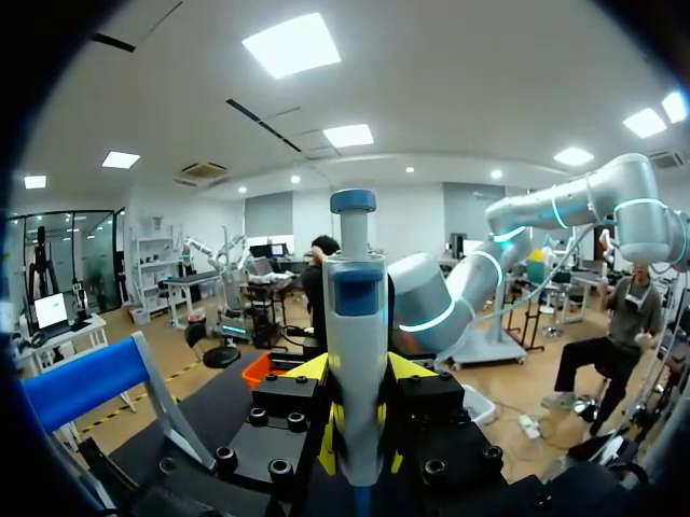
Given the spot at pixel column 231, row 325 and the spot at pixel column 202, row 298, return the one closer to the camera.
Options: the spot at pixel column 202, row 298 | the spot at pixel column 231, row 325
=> the spot at pixel column 231, row 325
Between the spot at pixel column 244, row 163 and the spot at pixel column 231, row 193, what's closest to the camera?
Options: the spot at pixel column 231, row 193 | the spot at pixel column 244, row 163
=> the spot at pixel column 244, row 163
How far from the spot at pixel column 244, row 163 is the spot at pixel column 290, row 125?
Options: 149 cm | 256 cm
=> 149 cm
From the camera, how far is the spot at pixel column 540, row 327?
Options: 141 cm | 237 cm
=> 237 cm
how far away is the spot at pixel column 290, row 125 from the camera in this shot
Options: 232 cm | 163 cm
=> 232 cm
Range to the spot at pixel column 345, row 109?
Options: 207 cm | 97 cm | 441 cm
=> 207 cm
